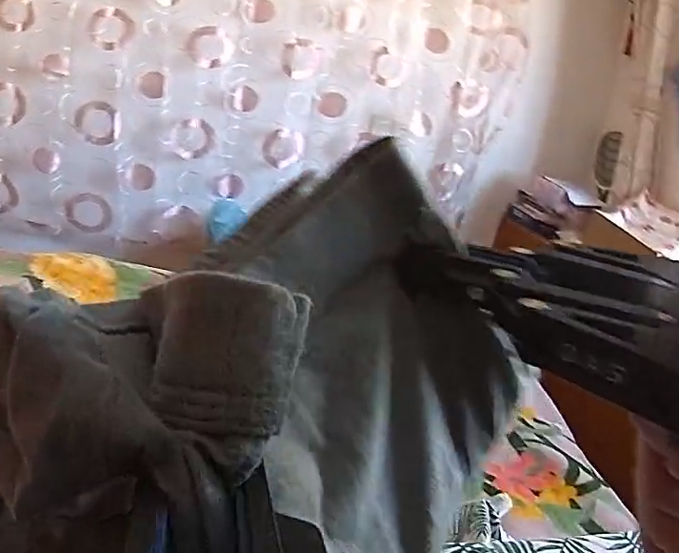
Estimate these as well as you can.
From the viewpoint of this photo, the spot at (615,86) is 2172 millimetres away.
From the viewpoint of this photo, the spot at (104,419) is 91 millimetres away.
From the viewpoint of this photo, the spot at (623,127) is 2098 millimetres away.
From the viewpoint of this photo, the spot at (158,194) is 1901 millimetres away.
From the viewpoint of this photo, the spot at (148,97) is 1772 millimetres away.
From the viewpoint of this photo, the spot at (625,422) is 1615 millimetres away.
